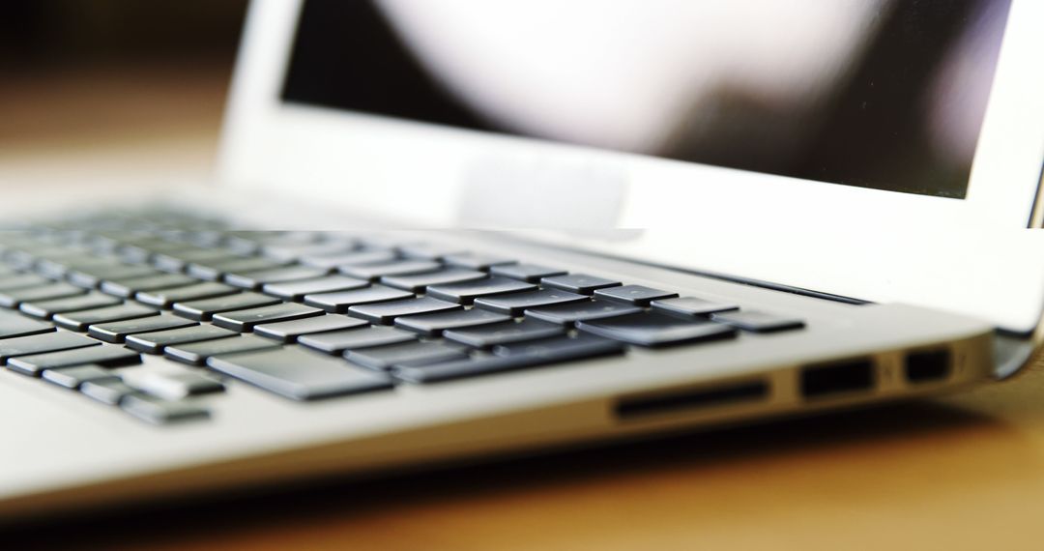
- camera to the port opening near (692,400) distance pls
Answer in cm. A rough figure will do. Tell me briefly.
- The distance between the lens and the port opening near (692,400) is 25 cm.
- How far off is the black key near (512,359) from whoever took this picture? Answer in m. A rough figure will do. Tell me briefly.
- The black key near (512,359) sits 0.25 m from the camera.
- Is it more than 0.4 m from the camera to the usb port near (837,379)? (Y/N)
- N.
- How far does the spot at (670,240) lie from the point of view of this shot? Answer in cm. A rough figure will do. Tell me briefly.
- In this image, the depth of the spot at (670,240) is roughly 34 cm.
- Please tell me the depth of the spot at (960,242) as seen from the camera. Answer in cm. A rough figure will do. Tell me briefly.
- In this image, the depth of the spot at (960,242) is roughly 29 cm.
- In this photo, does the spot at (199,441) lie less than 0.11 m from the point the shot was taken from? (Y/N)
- N.
